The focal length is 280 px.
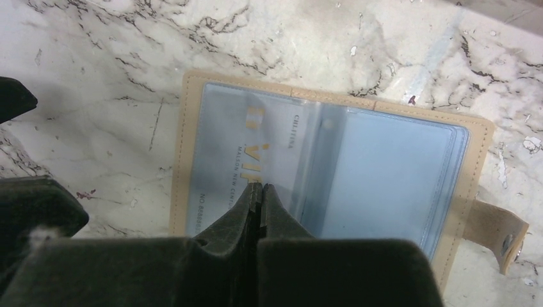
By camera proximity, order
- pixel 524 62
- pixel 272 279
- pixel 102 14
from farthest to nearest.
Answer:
1. pixel 102 14
2. pixel 524 62
3. pixel 272 279

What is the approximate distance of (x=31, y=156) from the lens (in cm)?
17.6

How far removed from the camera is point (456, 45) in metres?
0.133

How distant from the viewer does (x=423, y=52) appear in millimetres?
136

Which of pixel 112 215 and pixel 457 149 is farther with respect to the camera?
pixel 112 215

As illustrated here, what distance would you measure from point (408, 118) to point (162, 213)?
15.0cm

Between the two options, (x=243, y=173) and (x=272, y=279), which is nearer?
(x=272, y=279)

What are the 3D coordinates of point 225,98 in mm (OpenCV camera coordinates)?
(-26, -31, 152)

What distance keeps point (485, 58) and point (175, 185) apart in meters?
0.176

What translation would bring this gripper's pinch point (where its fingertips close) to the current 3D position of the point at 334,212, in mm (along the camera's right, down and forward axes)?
(39, 13, 3)

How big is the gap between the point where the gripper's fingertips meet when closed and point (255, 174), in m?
0.011

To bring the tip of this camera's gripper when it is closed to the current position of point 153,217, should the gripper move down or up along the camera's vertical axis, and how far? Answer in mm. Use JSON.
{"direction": "down", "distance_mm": 19}

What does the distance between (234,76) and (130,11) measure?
0.069m

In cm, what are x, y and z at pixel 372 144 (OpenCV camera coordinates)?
(5.2, -0.6, 14.5)

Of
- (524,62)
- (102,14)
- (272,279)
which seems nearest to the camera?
(272,279)

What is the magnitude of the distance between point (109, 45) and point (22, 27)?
0.057 metres

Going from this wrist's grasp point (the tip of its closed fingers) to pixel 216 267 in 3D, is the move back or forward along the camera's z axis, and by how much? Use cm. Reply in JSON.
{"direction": "back", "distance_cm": 10.5}

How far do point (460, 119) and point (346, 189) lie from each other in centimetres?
6.6

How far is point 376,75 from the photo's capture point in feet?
0.460

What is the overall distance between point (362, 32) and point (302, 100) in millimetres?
44

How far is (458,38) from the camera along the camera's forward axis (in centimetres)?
13.3

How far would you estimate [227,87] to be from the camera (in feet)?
0.495

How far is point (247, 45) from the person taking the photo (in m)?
0.147

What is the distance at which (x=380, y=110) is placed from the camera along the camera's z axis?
0.466 feet

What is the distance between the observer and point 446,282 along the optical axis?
0.151m

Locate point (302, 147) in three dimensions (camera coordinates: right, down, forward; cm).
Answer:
(1.6, -0.4, 15.0)

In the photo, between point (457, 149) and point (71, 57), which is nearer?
point (457, 149)
